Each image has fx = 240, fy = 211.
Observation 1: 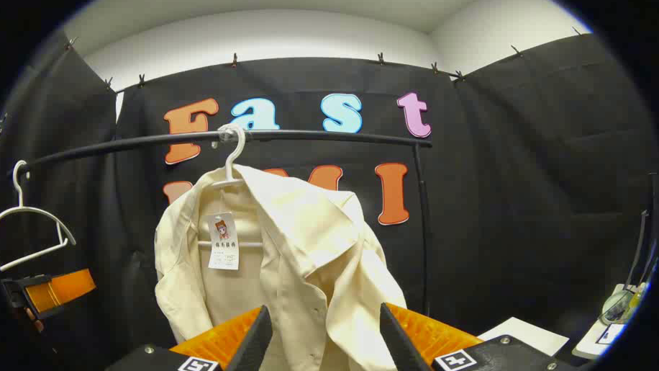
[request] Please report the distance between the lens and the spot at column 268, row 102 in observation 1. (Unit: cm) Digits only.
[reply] 102.7
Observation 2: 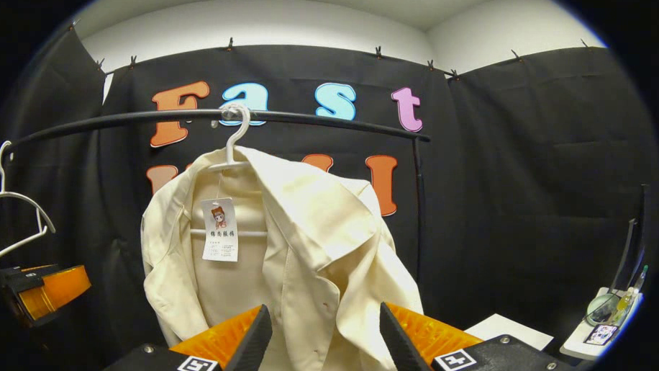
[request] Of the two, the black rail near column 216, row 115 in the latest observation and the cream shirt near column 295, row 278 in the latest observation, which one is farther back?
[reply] black rail
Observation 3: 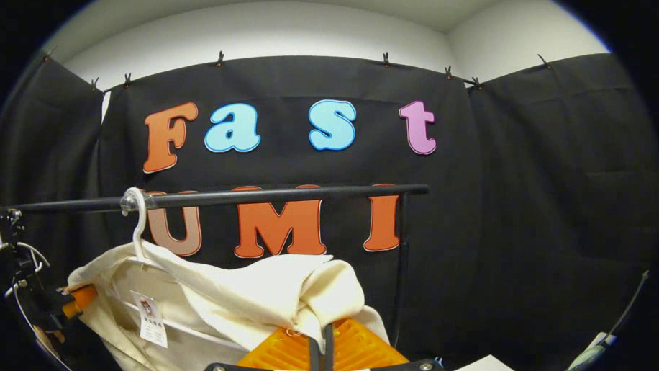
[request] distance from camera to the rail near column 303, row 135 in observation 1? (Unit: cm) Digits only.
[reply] 38.8
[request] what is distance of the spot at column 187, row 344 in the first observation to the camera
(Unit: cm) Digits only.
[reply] 7.0
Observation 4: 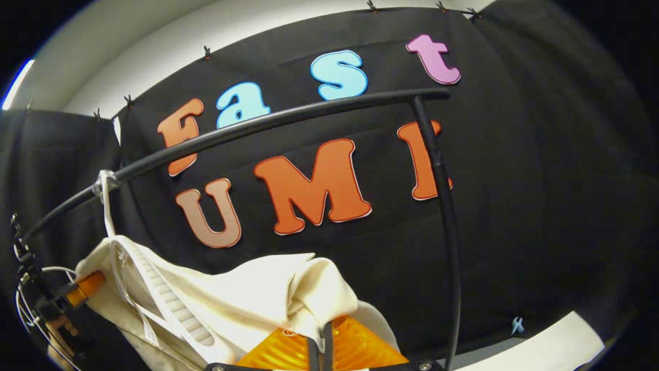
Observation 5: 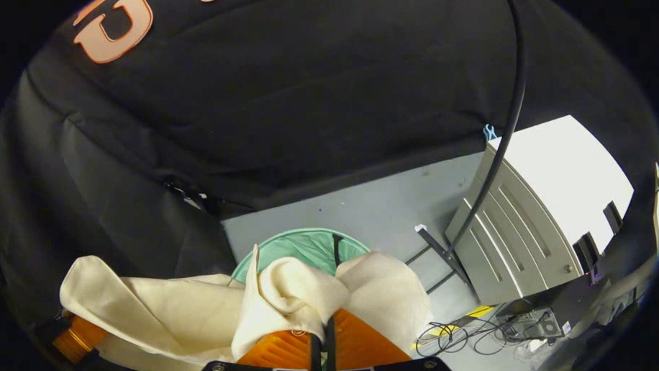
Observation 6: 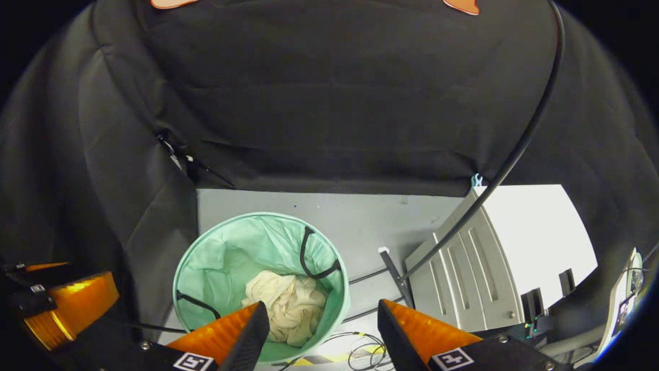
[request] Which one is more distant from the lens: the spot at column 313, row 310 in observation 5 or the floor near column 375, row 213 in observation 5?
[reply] floor near column 375, row 213 in observation 5
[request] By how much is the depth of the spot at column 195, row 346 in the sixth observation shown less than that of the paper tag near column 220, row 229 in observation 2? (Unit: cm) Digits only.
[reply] 21.5
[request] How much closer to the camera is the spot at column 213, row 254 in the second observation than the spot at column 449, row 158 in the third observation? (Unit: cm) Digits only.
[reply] 75.9
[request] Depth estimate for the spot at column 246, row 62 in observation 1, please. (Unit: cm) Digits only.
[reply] 103.3
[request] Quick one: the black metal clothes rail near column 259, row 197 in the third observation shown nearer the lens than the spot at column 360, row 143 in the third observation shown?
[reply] Yes.
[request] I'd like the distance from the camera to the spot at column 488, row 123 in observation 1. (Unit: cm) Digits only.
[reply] 113.4
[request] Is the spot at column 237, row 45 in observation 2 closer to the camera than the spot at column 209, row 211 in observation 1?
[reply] No.
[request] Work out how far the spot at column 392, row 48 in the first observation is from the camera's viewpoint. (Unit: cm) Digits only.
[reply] 137.2
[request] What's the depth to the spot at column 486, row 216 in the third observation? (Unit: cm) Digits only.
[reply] 103.9
